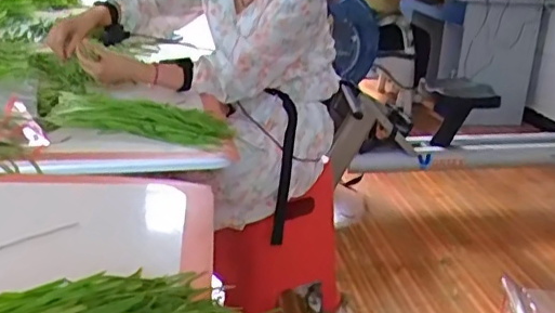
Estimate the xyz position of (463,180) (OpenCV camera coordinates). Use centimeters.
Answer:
(85.8, 11.0, 283.5)

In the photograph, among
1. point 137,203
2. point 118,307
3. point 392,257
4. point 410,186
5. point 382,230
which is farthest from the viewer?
point 410,186

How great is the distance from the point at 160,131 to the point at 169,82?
0.29 metres

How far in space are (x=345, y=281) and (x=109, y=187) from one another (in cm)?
126.0

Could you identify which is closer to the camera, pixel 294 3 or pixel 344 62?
pixel 294 3

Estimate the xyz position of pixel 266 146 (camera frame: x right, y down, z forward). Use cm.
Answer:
(-2.6, -2.4, 149.5)

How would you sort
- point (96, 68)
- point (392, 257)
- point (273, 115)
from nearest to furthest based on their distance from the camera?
point (96, 68) → point (273, 115) → point (392, 257)

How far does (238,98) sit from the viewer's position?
1440 millimetres

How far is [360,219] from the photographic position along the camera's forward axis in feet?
8.54

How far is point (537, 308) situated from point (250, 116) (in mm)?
1230

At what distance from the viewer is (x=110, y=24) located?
1.47 meters

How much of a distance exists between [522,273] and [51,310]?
2.00 m

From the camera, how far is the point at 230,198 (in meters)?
1.49

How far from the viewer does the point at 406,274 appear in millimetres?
2103

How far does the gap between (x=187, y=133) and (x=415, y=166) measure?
66.89 inches

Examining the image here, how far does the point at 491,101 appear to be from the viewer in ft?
9.14

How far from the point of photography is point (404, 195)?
2.77 m

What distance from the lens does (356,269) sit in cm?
208.5

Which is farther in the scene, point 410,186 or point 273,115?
point 410,186

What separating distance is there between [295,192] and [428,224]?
40.51 inches

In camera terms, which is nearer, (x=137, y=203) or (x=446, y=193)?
(x=137, y=203)

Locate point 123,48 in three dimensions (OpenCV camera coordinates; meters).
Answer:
(-0.452, -0.318, 1.822)

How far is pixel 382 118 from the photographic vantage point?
2377 mm
